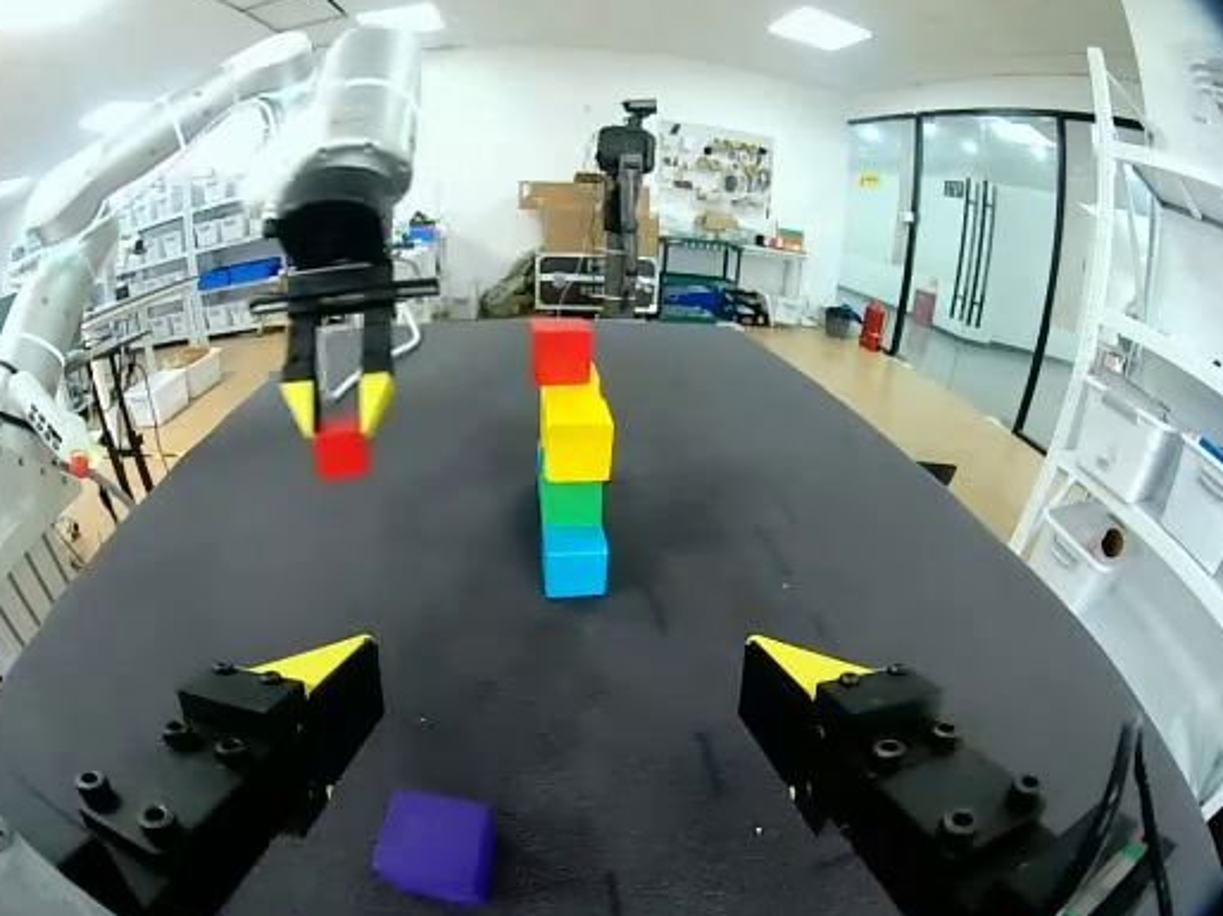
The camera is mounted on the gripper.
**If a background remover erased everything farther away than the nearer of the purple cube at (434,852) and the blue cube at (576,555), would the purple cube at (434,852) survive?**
yes

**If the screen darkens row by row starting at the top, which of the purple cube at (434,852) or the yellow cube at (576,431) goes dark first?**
the yellow cube

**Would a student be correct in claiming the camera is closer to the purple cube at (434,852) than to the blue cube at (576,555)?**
yes

